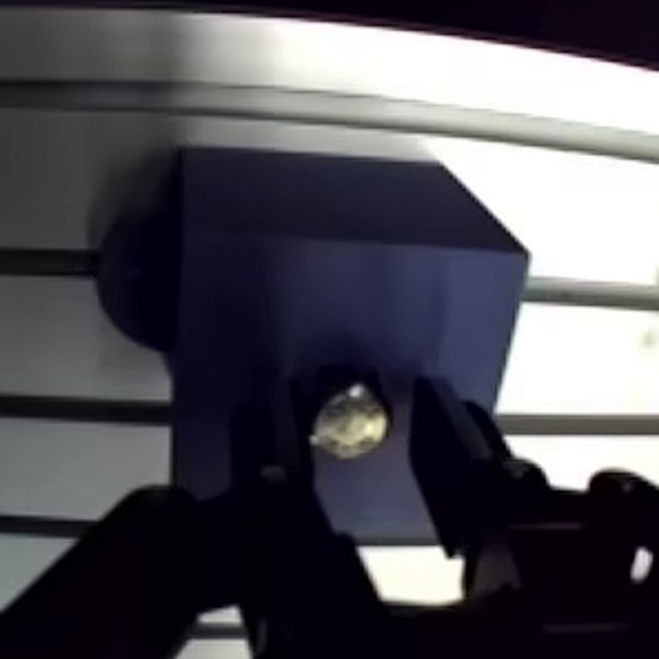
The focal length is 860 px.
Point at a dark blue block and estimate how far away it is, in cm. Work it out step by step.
Position in the image: (351, 267)
Edges: (176, 335), (504, 358)
Size in the image = √((504 − 176)² + (358 − 335)²) = 329 px
True size ≈ 7.2 cm
Depth = focal length × true size ÷ size in the image = 860 × 7.2 ÷ 329 = 18.8 cm
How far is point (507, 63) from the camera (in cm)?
22.1
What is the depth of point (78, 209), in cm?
23.9
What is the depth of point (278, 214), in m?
0.182
